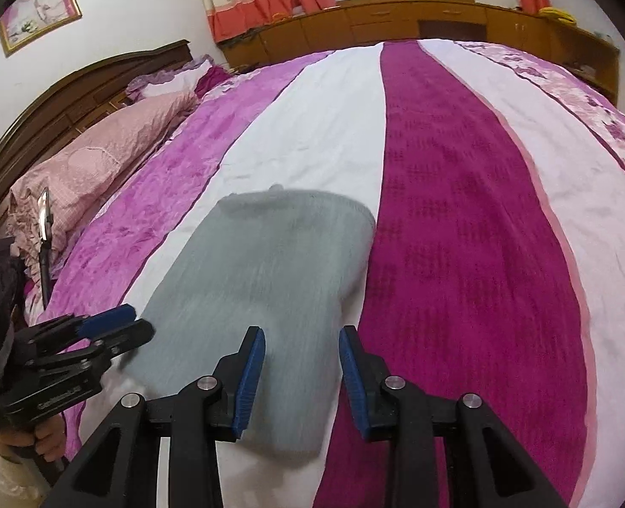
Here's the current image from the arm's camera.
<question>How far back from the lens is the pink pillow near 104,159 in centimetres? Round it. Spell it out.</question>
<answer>fifty-five centimetres</answer>
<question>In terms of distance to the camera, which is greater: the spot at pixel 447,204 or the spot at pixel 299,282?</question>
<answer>the spot at pixel 447,204</answer>
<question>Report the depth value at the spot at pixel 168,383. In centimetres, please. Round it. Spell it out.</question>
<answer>fourteen centimetres</answer>
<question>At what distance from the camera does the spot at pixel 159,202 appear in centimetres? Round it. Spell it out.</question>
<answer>forty-two centimetres</answer>
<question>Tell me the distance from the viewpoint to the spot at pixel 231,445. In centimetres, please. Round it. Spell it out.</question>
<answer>thirteen centimetres</answer>
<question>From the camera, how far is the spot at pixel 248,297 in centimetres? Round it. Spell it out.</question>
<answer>seventeen centimetres</answer>
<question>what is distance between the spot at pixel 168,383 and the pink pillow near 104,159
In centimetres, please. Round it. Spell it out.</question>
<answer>seventy-five centimetres</answer>
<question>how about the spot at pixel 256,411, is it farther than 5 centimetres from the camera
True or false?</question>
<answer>true</answer>
